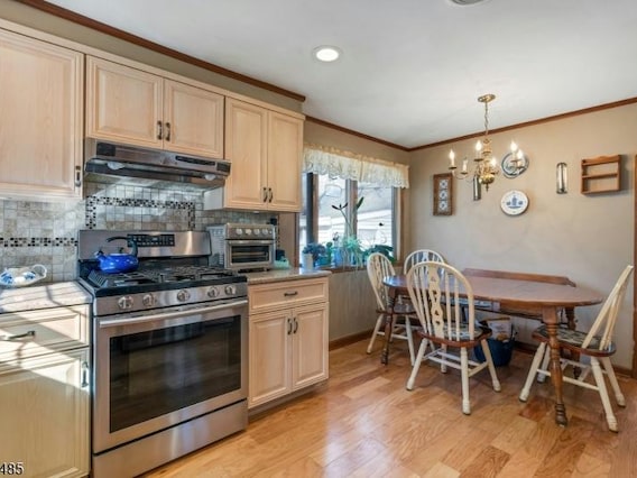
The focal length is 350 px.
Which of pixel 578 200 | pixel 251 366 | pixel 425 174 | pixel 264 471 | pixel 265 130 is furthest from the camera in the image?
pixel 425 174

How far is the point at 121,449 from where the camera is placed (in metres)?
1.62

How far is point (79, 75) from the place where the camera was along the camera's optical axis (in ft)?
5.87

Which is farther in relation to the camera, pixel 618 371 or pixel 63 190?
pixel 618 371

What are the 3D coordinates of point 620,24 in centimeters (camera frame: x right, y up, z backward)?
(161, 114, -182)

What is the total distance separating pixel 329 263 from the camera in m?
3.67

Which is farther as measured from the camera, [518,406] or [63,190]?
[518,406]

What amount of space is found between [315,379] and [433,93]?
2374 millimetres

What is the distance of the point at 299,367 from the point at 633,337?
2.78 m

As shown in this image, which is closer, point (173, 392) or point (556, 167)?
point (173, 392)

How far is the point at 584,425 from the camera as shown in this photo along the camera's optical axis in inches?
82.6

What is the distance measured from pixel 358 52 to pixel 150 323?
1953 millimetres

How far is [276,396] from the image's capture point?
2218mm

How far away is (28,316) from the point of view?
1420 mm

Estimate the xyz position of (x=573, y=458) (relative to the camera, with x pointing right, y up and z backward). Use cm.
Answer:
(134, -115, -180)

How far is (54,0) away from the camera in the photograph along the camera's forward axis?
1.74 m

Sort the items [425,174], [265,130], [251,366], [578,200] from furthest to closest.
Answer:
[425,174]
[578,200]
[265,130]
[251,366]

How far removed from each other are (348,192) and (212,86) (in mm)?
1974

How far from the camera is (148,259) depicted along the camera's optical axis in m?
2.21

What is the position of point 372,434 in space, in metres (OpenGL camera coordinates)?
(0.32, -1.15, -2.02)

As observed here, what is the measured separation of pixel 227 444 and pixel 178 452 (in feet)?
0.84

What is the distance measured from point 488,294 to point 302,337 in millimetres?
1344

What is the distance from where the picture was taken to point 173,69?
7.28 feet
